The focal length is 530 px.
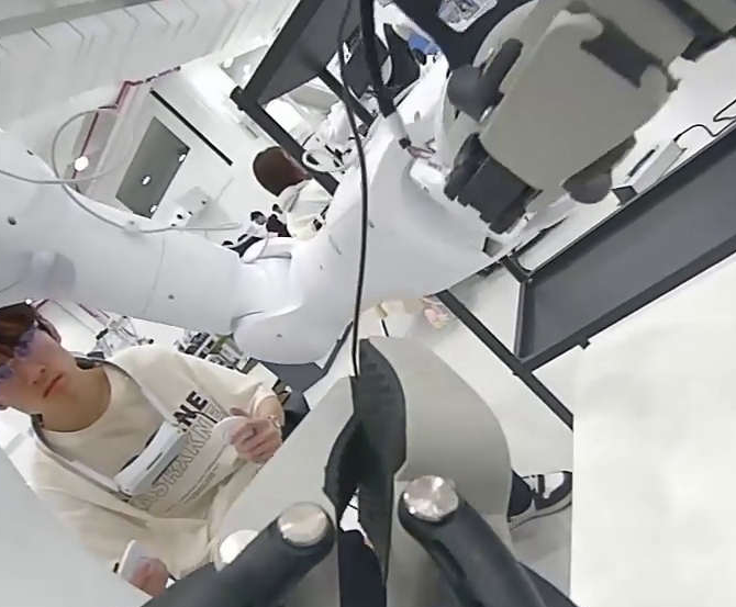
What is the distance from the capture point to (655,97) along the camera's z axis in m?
0.14

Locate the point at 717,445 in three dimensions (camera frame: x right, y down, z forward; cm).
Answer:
(21.6, 9.1, 32.1)

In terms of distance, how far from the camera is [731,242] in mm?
726

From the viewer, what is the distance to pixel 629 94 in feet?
0.45

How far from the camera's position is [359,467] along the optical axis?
105mm

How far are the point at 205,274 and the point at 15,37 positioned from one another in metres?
4.09

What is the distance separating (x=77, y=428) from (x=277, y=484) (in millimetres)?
736

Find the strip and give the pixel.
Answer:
(364,270)

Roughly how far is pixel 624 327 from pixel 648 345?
4.5 cm

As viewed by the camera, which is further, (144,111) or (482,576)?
(144,111)

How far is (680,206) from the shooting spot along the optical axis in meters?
0.89

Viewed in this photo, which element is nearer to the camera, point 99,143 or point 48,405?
point 48,405

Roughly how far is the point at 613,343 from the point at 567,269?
0.58 metres

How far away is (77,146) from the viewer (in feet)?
14.07

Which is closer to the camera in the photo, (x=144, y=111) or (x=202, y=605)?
(x=202, y=605)

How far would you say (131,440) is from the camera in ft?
2.39

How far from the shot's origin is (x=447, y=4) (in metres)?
0.21

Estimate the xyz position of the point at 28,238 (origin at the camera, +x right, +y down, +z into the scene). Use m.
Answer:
(-0.236, -0.041, 0.370)
